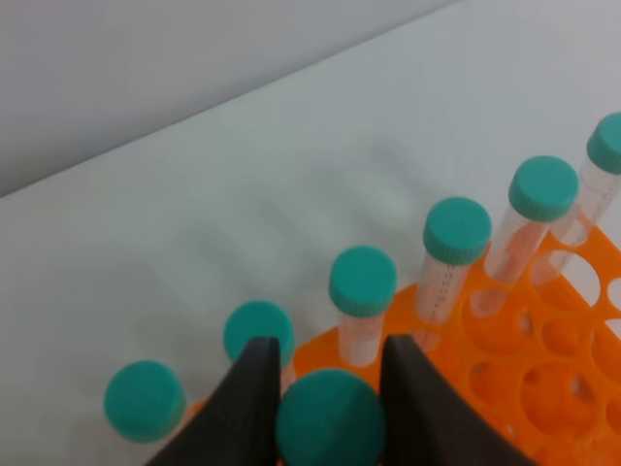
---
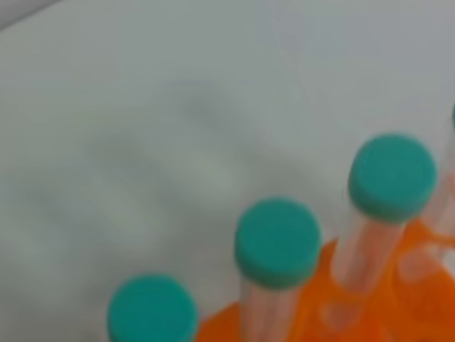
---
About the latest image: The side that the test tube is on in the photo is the left.
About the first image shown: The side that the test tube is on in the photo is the right.
